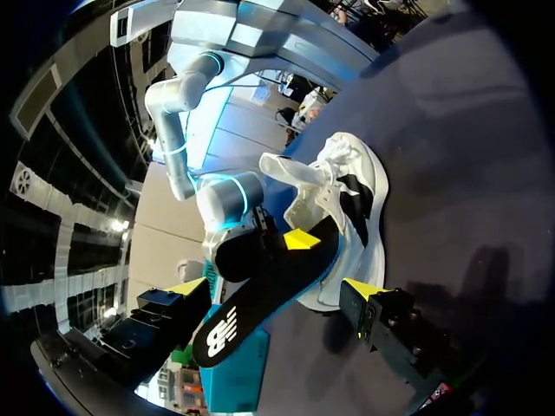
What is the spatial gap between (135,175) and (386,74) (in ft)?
21.530

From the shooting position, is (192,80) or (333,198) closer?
(333,198)

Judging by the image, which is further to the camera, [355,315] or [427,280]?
[427,280]

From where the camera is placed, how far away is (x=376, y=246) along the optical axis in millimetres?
202

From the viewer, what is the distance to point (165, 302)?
0.200ft

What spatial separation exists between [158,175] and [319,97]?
228.3cm

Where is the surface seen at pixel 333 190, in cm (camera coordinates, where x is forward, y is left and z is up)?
(20.1, -6.5, 2.5)

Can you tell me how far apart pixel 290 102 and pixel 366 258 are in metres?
3.034

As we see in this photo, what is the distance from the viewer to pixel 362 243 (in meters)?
0.192

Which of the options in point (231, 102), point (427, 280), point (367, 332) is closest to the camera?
point (367, 332)

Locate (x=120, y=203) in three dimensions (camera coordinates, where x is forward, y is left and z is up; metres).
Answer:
(4.419, 5.135, 0.304)

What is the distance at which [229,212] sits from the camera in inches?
16.30

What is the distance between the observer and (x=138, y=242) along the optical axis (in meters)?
1.828

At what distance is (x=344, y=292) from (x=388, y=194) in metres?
0.188

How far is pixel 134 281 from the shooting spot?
1.766 meters

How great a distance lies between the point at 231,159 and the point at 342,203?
2.390 meters

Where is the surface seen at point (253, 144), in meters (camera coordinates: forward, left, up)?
(2.539, 0.326, 0.996)

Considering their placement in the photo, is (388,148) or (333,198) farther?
(388,148)

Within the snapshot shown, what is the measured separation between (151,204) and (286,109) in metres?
2.374

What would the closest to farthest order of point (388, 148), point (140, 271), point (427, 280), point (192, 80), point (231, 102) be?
point (427, 280)
point (388, 148)
point (192, 80)
point (140, 271)
point (231, 102)

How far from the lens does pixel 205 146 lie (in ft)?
6.066

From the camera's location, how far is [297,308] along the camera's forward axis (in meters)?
0.341

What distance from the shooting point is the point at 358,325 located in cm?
7.7
